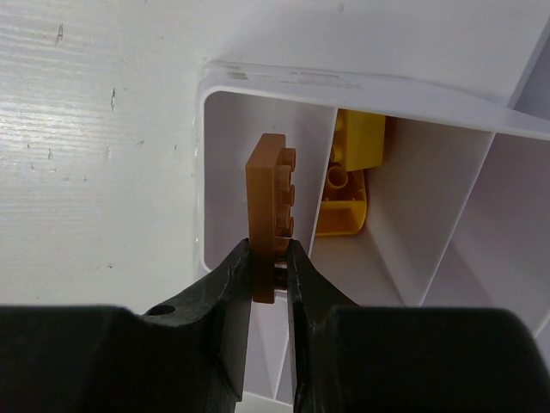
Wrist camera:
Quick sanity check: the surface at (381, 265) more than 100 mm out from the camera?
Yes
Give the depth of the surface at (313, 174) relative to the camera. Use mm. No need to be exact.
145 mm
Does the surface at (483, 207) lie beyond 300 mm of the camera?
No
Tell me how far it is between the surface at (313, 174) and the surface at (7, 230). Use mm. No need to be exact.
201 mm
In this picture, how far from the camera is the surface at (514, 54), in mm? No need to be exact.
227 mm
